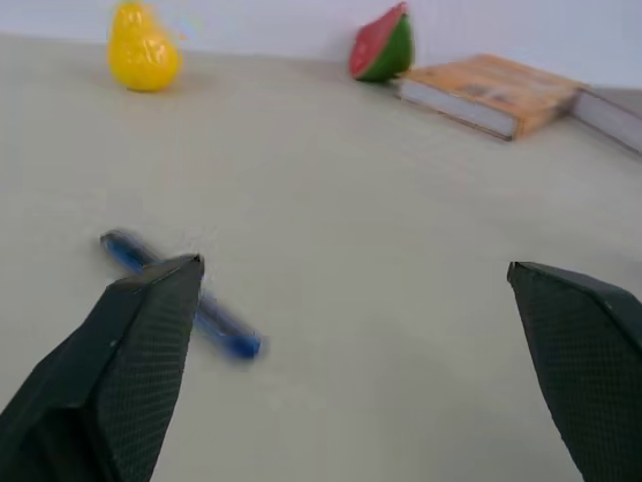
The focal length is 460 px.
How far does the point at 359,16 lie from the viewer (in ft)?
2.046

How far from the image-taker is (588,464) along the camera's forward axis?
0.073 m

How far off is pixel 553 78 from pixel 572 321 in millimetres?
618

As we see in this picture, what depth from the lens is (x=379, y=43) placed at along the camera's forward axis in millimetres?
571

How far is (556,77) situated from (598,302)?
2.073 feet

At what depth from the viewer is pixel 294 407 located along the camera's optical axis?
17.1 centimetres

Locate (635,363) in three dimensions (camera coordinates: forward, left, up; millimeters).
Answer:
(63, -45, -17)

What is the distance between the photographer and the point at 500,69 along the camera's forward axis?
599 mm

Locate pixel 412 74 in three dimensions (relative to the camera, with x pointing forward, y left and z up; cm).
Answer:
(53.8, -10.8, 19.8)

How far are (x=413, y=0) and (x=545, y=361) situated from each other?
2.102 ft

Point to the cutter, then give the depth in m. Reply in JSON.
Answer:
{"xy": [226, 330], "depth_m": 0.198}

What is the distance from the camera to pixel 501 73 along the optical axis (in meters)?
0.587

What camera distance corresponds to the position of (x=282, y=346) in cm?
19.6

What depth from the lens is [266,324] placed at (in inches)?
8.05

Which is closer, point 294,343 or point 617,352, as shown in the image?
point 617,352

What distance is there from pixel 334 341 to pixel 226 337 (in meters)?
0.047

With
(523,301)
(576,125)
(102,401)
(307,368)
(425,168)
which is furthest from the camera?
(576,125)

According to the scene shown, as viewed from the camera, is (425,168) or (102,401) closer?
(102,401)
